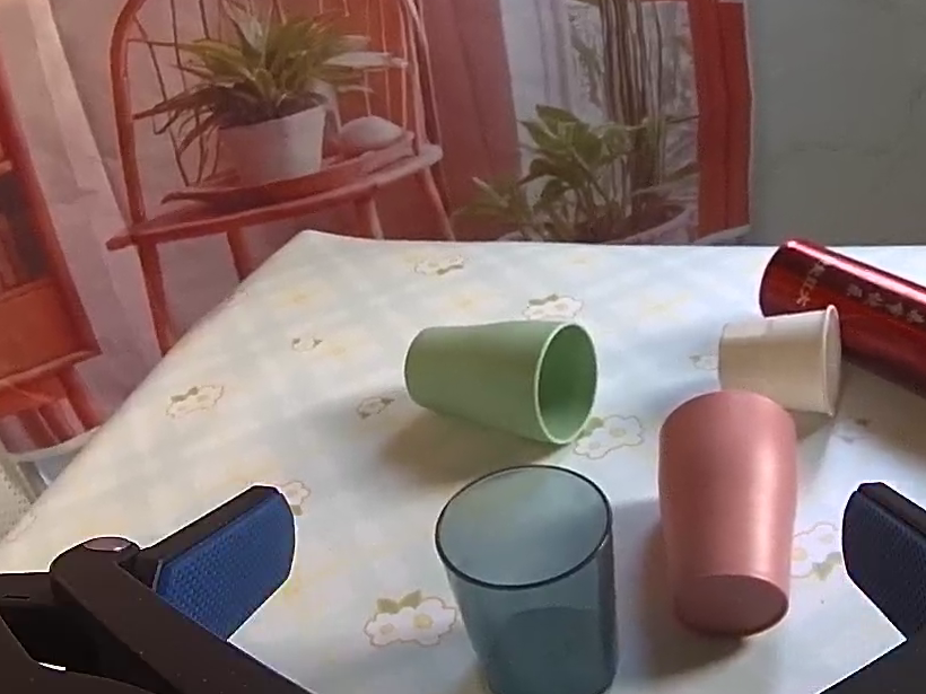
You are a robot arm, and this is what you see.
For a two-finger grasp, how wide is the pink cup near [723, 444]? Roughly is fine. 6 centimetres
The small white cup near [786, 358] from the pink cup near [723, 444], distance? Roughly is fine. 10 centimetres
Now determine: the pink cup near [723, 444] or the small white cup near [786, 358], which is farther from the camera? the small white cup
